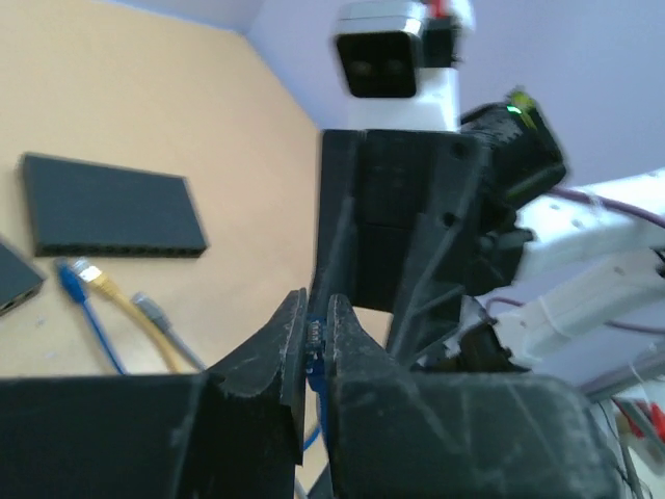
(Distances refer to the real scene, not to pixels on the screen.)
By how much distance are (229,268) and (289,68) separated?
586 mm

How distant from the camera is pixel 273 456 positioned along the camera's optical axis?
6.2cm

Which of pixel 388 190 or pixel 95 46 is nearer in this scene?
pixel 388 190

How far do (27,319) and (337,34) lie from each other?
0.306m

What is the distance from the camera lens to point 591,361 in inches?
30.92

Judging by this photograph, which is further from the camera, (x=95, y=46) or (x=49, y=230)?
(x=95, y=46)

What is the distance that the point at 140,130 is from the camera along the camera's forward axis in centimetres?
50.6

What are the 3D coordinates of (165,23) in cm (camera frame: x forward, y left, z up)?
(69.6, 29.3, 40.1)

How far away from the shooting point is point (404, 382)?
0.109ft

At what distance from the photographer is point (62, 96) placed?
453mm

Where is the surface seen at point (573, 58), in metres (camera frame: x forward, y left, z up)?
(0.656, -0.388, 0.321)

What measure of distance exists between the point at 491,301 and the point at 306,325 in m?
0.794

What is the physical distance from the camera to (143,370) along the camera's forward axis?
0.347 m

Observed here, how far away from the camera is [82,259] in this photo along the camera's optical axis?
0.359 meters

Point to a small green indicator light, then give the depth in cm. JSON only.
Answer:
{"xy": [514, 109], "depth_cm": 25.5}

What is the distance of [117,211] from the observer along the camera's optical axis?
1.275 ft

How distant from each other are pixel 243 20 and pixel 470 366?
82.2cm

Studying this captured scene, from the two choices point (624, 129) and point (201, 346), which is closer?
point (201, 346)
